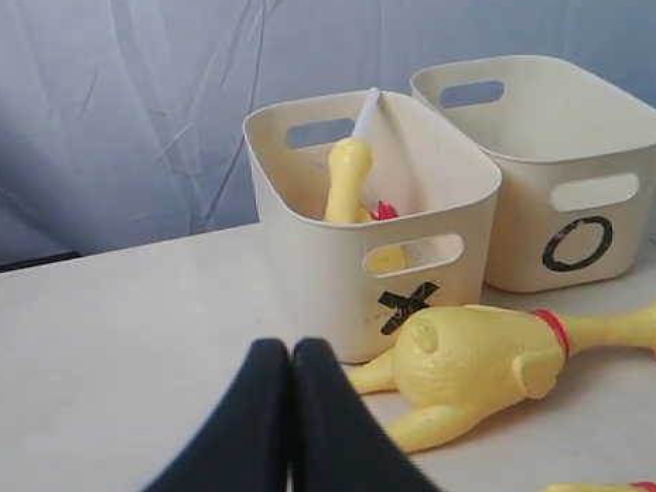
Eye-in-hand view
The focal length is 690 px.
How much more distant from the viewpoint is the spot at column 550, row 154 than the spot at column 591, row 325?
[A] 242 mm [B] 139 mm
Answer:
A
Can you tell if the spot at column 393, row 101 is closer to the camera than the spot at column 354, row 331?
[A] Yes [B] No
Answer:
B
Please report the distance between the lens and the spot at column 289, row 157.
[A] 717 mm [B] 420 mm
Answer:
A
